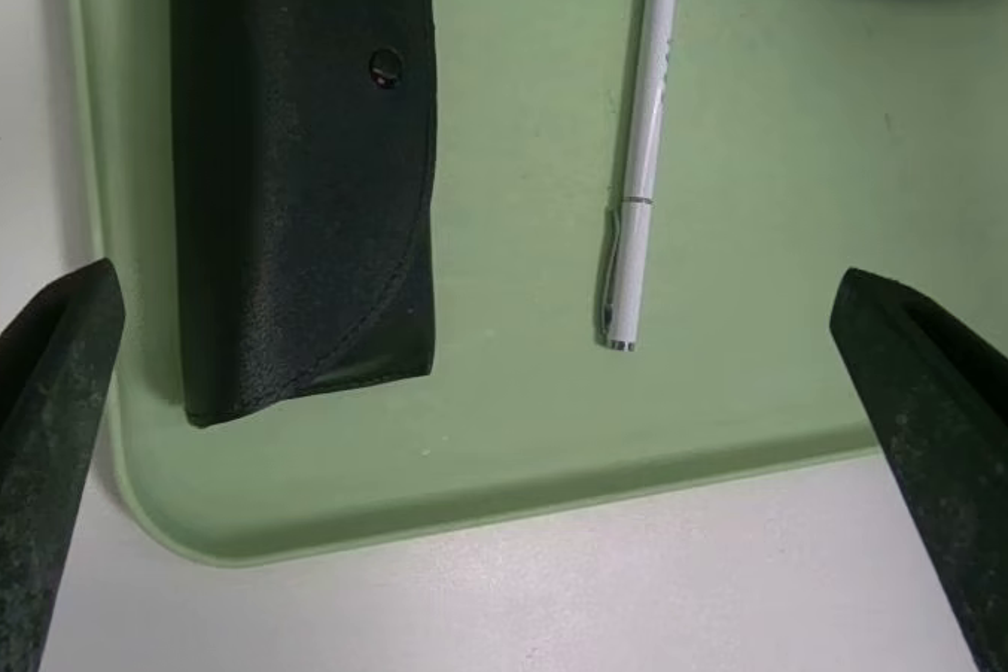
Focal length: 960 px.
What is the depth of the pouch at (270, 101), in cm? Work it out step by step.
Real span ≈ 6.8 cm
Edge pixels: (171, 103), (436, 99)
Span in the image = √((436 - 171)² + (103 - 99)²) = 265 px
Depth = focal length · real span / span in the image = 960 · 6.8 / 265 = 24.6 cm
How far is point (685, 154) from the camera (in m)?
0.311
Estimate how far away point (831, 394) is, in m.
0.335
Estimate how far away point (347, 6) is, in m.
0.236
